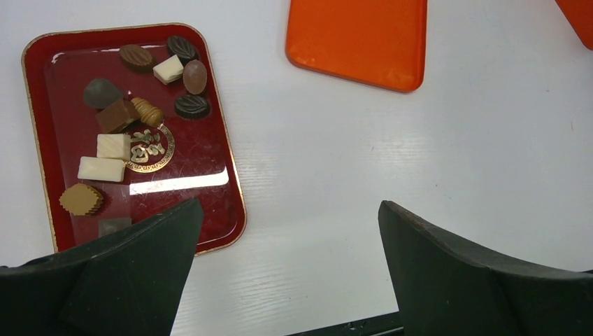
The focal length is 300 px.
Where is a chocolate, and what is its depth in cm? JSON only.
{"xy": [101, 94], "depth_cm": 28.7}
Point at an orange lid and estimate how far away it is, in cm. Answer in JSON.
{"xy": [354, 38], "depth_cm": 38.7}
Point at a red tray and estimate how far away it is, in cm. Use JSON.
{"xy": [70, 57], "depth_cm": 30.4}
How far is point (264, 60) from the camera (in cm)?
35.5
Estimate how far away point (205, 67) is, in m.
0.328
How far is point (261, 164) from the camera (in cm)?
33.6
